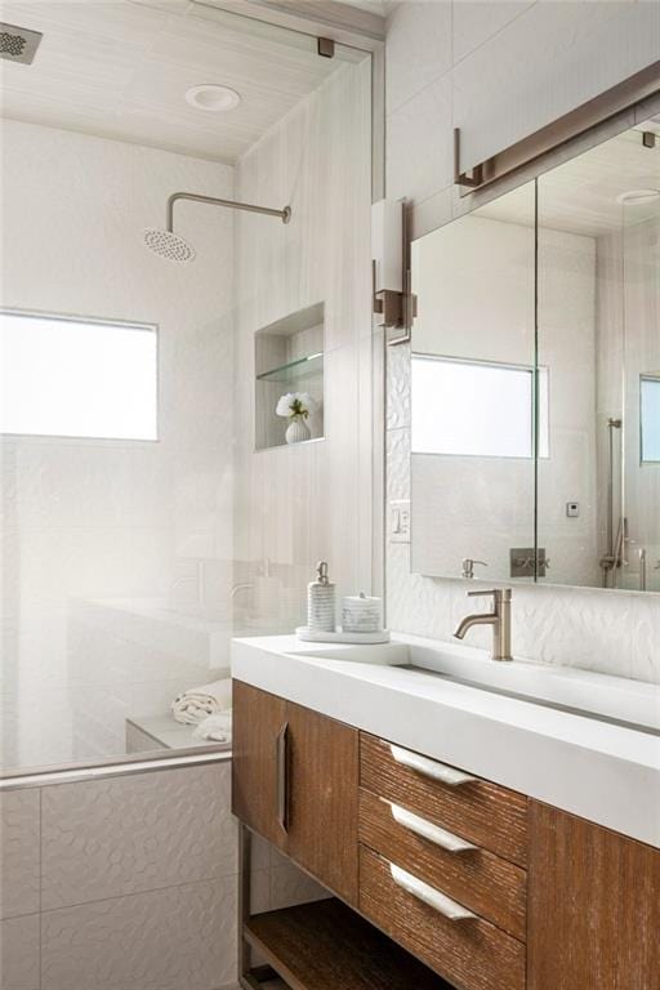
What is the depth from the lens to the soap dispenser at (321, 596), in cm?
215.6
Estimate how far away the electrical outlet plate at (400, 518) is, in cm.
231.8
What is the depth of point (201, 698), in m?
2.201
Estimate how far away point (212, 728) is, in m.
2.223
